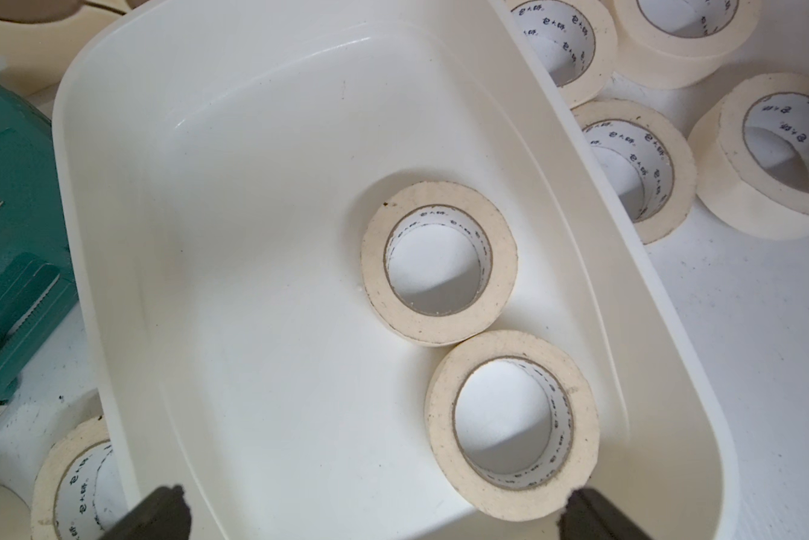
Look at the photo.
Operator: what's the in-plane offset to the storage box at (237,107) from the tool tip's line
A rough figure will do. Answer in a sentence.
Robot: Before approaching the storage box at (237,107), the arm must first move 13 cm left and 5 cm up.
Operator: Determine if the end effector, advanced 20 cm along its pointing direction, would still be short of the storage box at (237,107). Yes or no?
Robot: Yes.
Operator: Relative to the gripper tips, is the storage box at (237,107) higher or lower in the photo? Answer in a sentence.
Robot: In the photo, the storage box at (237,107) appears higher than the gripper tips.
